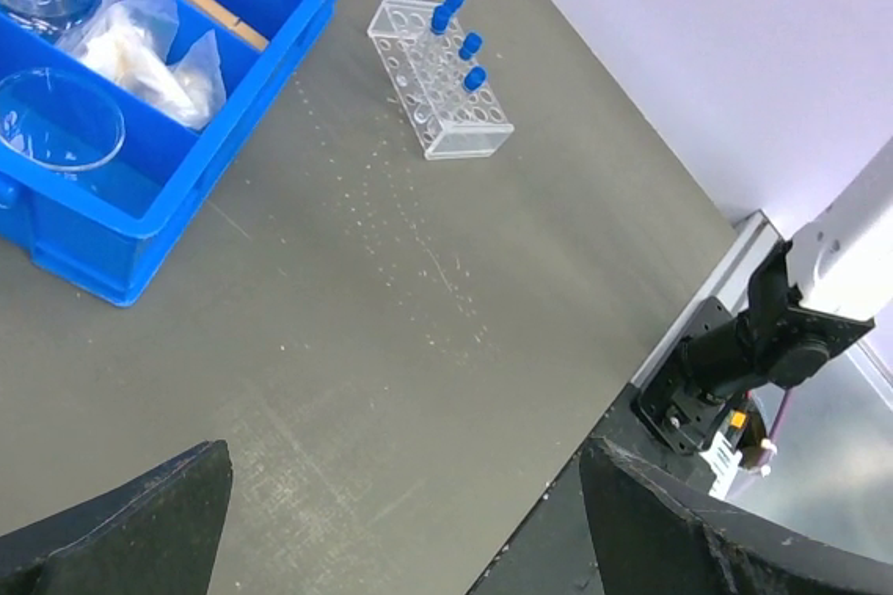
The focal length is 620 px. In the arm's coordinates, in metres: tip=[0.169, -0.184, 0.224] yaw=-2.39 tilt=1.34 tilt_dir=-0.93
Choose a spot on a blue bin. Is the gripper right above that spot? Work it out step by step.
Blue bin: pixel (102, 245)
Going straight down, the gripper lands at: (226, 568)
Error right in the picture: about -0.090 m
Error up in the picture: about 0.137 m
Picture right, in the arm's axes = (cos(yaw), sin(yaw)) = (cos(-2.39), sin(-2.39)) = (-0.731, -0.683)
Picture up, in the arm's axes = (-sin(yaw), cos(yaw)) = (0.683, -0.731)
Move = error right * picture right + error up * picture up = -0.090 * (-0.731, -0.683) + 0.137 * (0.683, -0.731) = (0.159, -0.039) m
Target = tip + move = (0.169, -0.184) + (0.159, -0.039) = (0.328, -0.223) m
Distance to move = sqrt(0.159^2 + (-0.039)^2) = 0.164 m
Lined up (within 0.02 m)? 0.164 >= 0.02, so no
